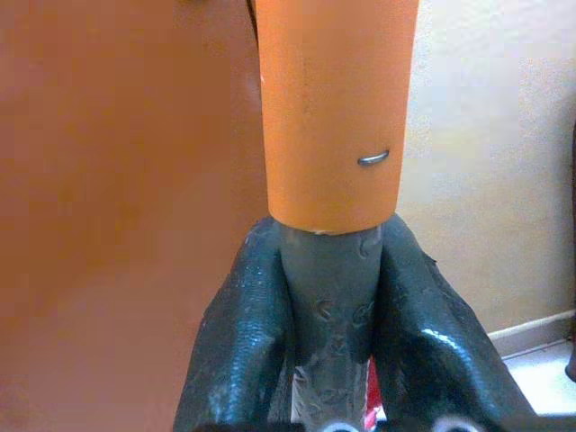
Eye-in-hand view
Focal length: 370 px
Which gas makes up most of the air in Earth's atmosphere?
Nitrogen
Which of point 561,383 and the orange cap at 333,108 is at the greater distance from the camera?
Point 561,383.
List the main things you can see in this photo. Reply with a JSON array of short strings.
["orange cylindrical object", "dark grey cylindrical part", "black gripper fingers", "brown flat surface", "pale wall", "baseboard", "light floor"]
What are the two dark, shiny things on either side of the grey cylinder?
Gripper fingers
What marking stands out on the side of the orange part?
There is a small, shiny, silvery curved mark on it, a bit like a staple.
